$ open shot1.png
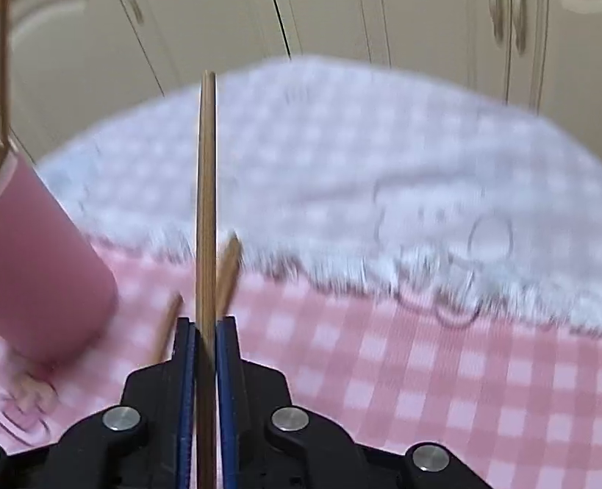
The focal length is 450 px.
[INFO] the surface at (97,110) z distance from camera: 113.3 cm
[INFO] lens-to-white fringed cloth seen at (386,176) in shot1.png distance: 27.3 cm
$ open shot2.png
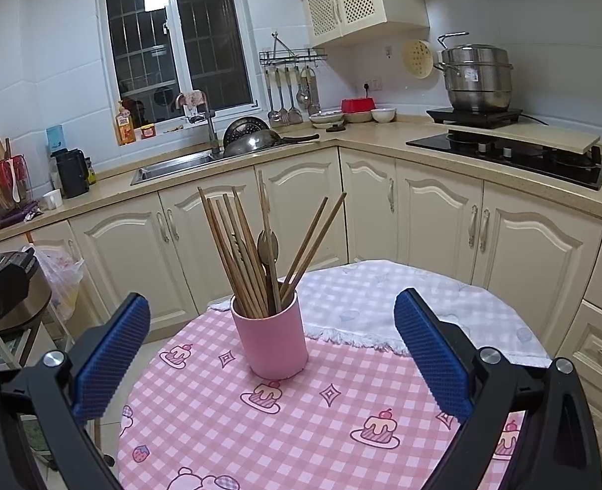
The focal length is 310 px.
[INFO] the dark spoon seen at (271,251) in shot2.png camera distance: 39.3 cm
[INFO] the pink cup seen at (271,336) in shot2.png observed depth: 34.0 cm
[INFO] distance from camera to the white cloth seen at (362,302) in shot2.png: 48.9 cm
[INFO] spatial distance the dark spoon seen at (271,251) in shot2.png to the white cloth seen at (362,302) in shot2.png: 18.8 cm
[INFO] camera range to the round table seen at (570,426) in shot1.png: 16.6 cm
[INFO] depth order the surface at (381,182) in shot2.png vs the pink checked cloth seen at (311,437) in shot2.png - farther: the surface at (381,182) in shot2.png
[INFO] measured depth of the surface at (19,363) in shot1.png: 23.3 cm
